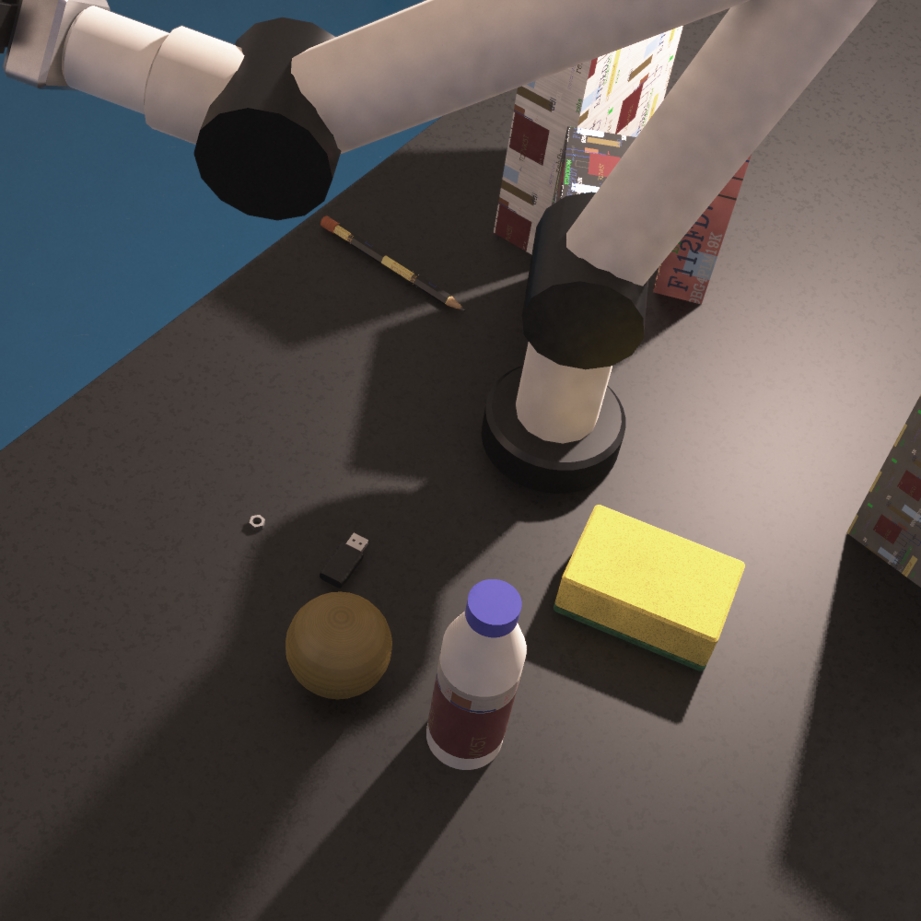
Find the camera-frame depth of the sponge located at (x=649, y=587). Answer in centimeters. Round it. 96 cm
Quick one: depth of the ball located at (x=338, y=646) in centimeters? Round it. 88 cm
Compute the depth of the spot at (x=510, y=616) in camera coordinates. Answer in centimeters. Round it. 79 cm
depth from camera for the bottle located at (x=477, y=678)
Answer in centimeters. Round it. 82 cm
